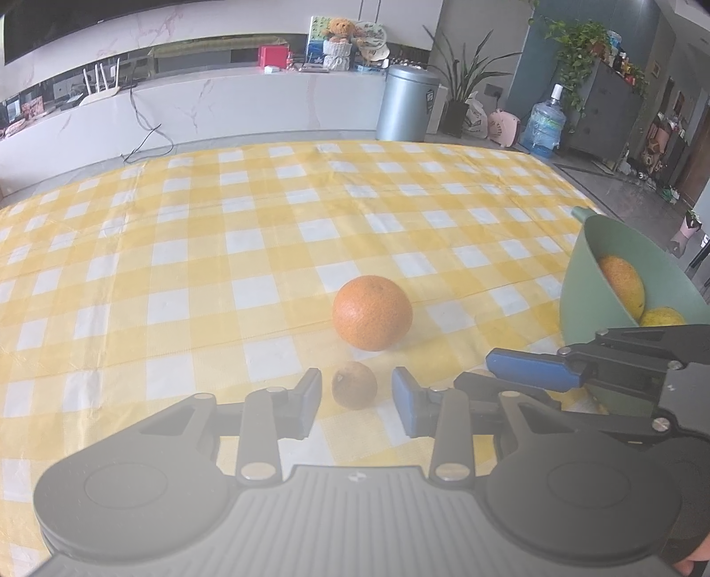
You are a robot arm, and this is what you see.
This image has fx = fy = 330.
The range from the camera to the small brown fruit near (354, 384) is seventeen centimetres.
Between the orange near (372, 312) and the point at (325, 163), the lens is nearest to the orange near (372, 312).
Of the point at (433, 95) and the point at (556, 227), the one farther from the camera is the point at (433, 95).
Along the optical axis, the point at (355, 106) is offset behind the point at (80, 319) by one hundred thirty-one centimetres.
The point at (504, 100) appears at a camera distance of two hundred one centimetres.
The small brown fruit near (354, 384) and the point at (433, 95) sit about one hundred fifty-seven centimetres from each other.
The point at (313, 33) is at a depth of one hundred twenty-nine centimetres.
